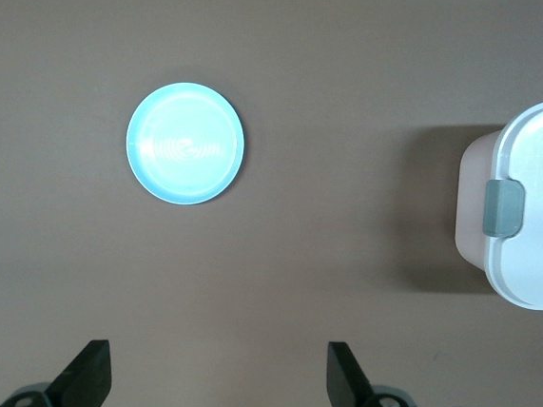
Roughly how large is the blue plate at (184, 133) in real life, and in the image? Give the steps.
Real size ~ 18.4 cm
Edge pixels: (185, 83), (185, 203)
Size in the image = 203 - 83 = 120 px
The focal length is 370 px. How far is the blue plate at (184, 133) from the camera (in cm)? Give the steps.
Depth = focal length * real size / size in the image = 370 * 18.4 / 120 = 56.7 cm
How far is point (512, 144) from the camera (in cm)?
40.1
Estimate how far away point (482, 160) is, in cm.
46.4
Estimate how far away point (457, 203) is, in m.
0.559
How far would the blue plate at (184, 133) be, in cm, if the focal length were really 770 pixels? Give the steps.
Depth = focal length * real size / size in the image = 770 * 18.4 / 120 = 118.1 cm
